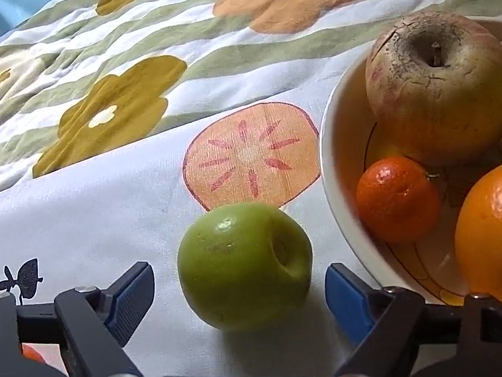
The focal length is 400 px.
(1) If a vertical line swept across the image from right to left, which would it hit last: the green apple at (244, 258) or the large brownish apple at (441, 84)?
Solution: the green apple
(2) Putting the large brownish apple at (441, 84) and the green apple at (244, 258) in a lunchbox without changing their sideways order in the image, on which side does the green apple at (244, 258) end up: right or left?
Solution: left
